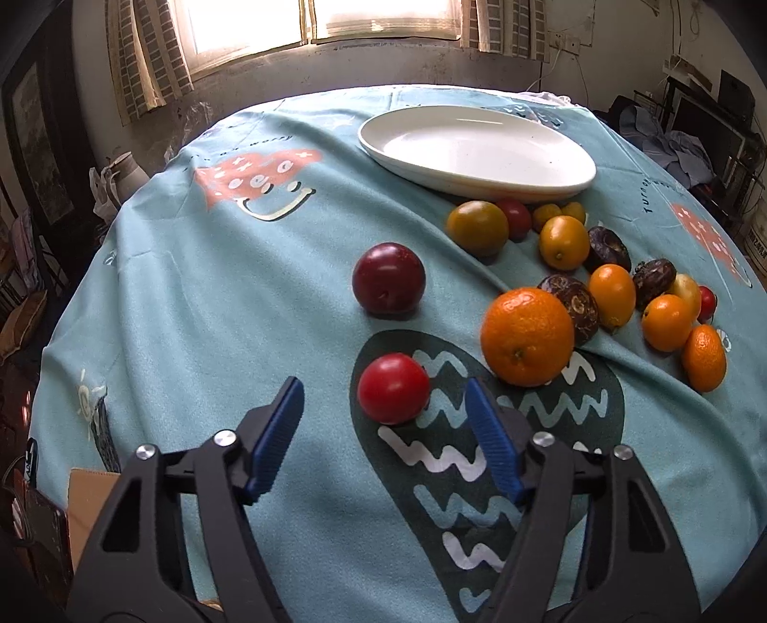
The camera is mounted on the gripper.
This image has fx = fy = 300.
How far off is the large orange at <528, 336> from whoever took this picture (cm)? Depth: 11.2 cm.
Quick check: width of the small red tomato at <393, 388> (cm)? It's about 3.1 cm across.
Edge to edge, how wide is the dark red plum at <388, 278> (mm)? 38 mm or so.
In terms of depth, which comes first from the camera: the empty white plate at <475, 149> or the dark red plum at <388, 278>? The dark red plum, I think.
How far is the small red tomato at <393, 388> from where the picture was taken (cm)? Maybe 11.5 cm.
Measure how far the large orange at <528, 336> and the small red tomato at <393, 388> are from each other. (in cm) 6.0 cm or so.
